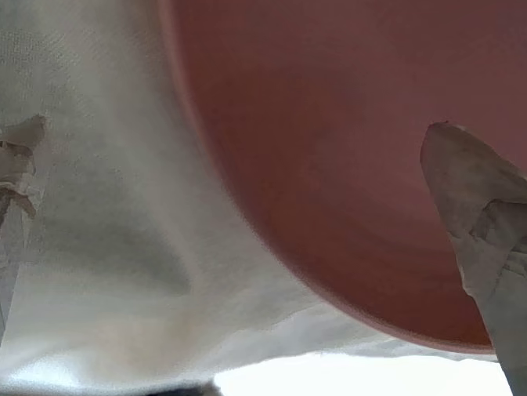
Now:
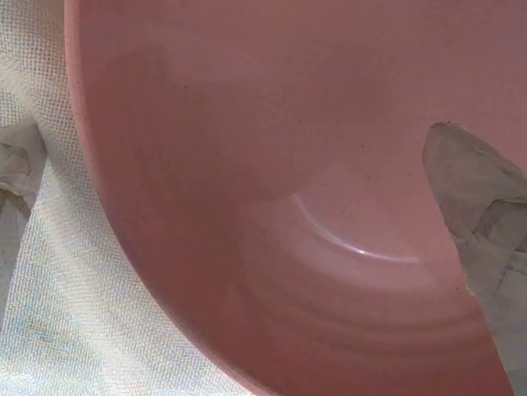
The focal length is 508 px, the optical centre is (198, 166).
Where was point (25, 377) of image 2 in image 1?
[111, 283]
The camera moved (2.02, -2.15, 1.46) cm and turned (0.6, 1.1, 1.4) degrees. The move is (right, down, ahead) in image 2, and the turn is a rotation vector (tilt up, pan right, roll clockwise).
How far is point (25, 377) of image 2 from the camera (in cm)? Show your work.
Match in image 1: (111, 283)
Lens distortion: small
Without the rotation = (111, 283) rotated by (-0.6, -1.1, -1.4) degrees = (104, 291)
Shift in y = 291 − 377 = -86 px
Pixels from centre = 291 − 166 = 125 px
Depth = (focal length × move down − pixels from centre × move ahead) / shift = (508 × (-2.15) − 125 × 1.46) / (-86) = (-1092.2 − 182.5) / (-86) = -1274.7 / (-86) = 14.8 cm
